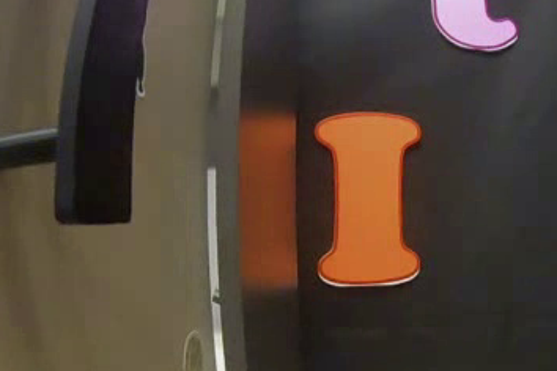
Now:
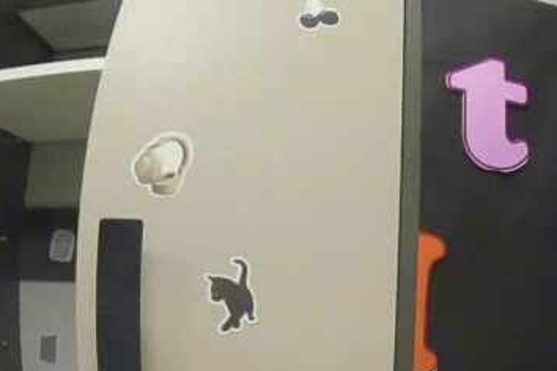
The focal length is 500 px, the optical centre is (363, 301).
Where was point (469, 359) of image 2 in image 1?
[456, 260]
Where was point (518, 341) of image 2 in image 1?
[517, 245]
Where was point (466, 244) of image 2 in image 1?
[446, 127]
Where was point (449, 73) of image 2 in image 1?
out of view
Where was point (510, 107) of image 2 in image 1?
out of view
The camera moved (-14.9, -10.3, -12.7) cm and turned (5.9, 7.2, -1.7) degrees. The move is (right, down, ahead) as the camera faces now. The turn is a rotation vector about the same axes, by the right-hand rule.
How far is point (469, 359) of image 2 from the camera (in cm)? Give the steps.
Match in image 1: (456, 260)
Lens distortion: too large to triangulate
Estimated depth ≈ 90.7 cm
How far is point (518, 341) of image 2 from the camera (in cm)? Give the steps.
Match in image 1: (517, 245)
Lens distortion: too large to triangulate
Estimated depth ≈ 92.2 cm
